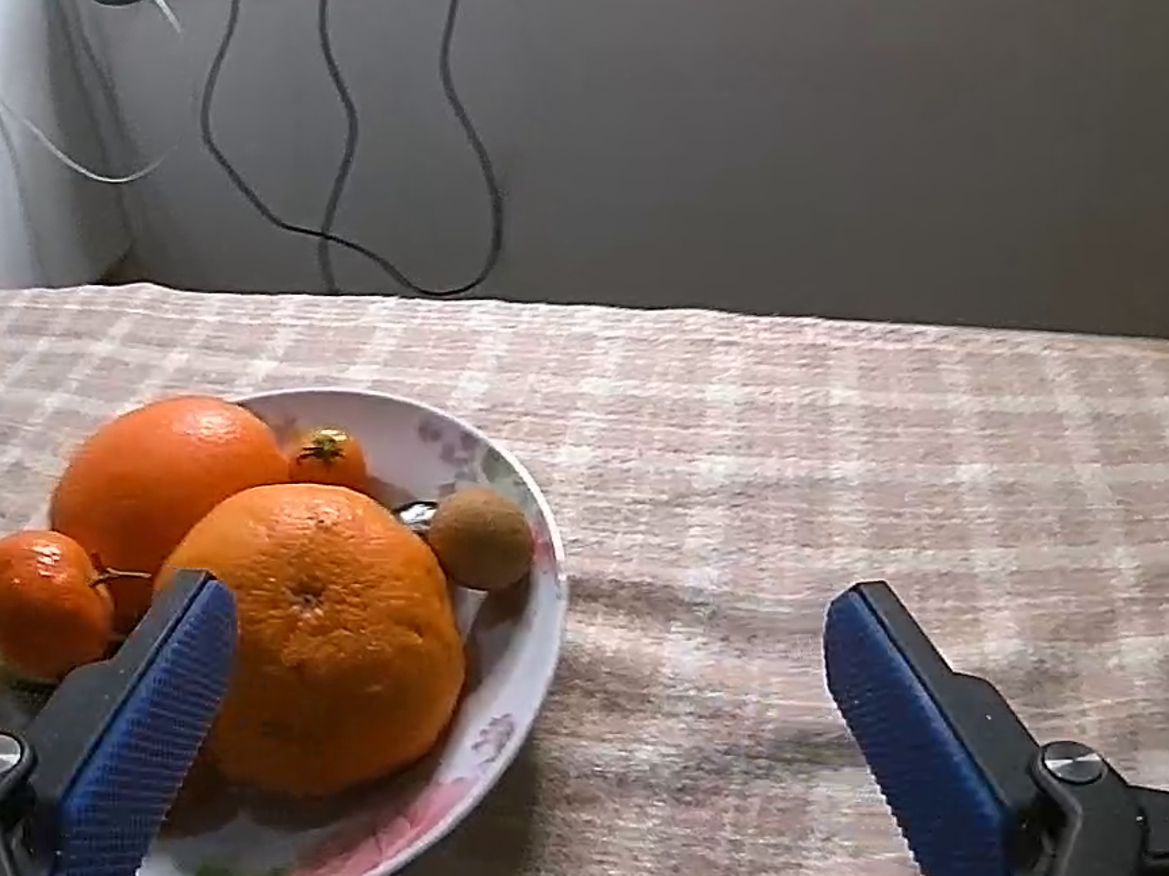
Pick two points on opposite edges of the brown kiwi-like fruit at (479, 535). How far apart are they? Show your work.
Real span ≈ 2.8 cm
Edge pixels: (451, 492), (513, 586)
Span in the image = √((513 − 451)² + (586 − 492)²) = 113 px
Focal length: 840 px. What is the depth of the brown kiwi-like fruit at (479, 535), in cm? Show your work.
Depth = focal length × real span ÷ span in the image = 840 × 2.8 ÷ 113 = 20.8 cm
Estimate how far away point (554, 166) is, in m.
0.614
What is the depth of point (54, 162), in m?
0.643
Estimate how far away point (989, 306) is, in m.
0.596
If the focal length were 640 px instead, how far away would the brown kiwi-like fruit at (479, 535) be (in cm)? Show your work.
Depth = focal length × real span ÷ span in the image = 640 × 2.8 ÷ 113 = 15.9 cm
